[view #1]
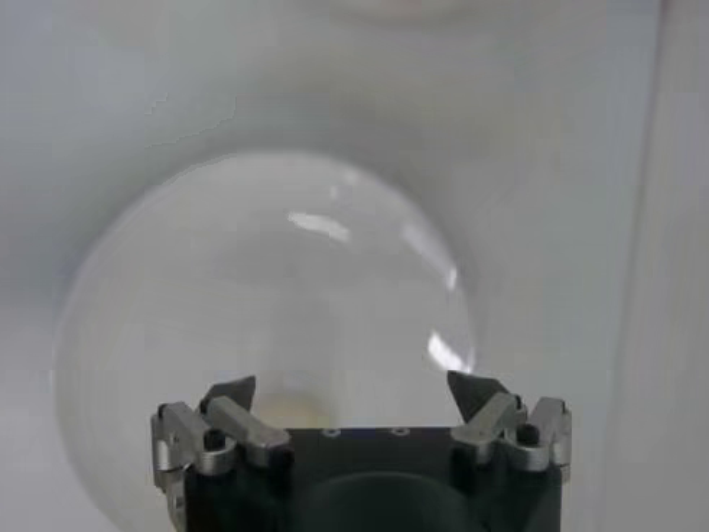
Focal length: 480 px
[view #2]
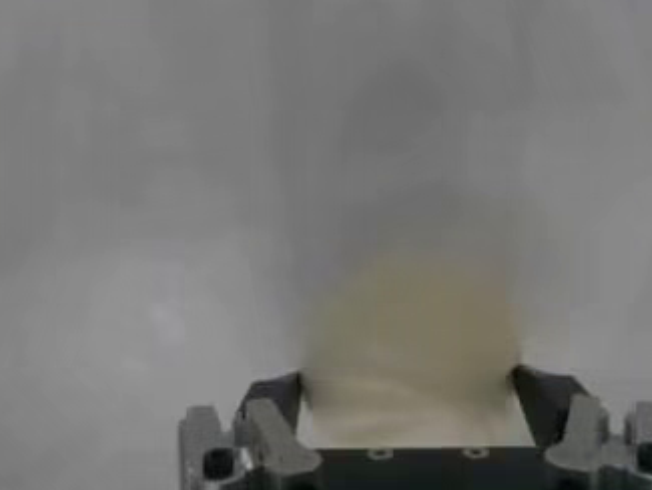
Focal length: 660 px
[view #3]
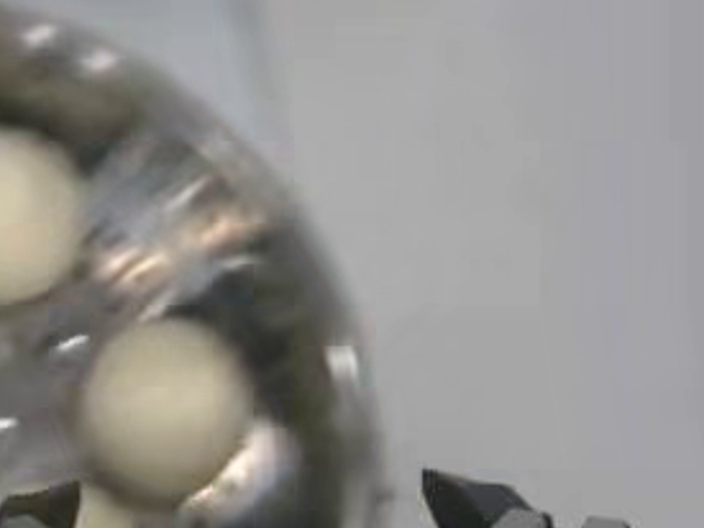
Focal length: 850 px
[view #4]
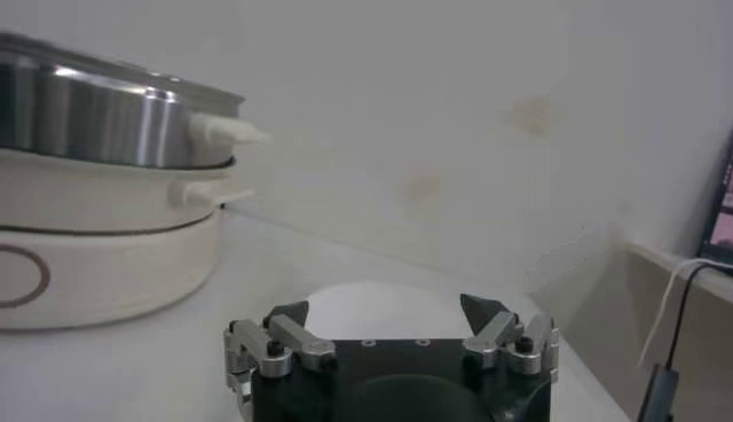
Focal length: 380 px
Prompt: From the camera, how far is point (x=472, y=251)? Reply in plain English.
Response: Roughly 72.2cm.

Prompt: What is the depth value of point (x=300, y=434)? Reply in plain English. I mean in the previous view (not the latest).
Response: Roughly 34.7cm from the viewpoint.

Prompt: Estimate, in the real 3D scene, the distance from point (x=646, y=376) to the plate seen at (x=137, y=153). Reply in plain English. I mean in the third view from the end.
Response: I'd say 21.3cm.

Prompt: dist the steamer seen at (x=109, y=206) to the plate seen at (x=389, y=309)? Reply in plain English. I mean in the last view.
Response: About 32.6cm.

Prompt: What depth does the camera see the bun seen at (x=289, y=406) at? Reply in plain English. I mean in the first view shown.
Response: Maybe 37.0cm.

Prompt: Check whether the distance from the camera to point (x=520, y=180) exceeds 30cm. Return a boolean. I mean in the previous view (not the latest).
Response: True

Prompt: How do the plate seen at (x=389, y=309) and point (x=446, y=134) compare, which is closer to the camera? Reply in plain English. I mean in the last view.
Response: Going with the plate seen at (x=389, y=309).

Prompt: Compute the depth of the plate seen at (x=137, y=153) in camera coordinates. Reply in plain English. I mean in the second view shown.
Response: It's 22.0cm away.

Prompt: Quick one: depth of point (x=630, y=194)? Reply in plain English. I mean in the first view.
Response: That's 48.0cm.

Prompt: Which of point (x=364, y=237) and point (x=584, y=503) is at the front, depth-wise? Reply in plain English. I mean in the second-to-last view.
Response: Point (x=584, y=503) is nearer.

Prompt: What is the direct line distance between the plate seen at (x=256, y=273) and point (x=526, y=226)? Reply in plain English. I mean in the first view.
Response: It's about 24.9cm.

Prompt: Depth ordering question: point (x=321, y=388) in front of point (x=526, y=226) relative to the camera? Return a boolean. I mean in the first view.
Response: True

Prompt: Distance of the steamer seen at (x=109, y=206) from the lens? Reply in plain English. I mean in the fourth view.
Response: It's about 29.7cm away.

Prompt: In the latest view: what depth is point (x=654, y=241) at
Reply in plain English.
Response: It's roughly 70.5cm from the lens.

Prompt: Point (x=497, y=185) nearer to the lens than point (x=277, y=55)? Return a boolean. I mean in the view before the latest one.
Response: True

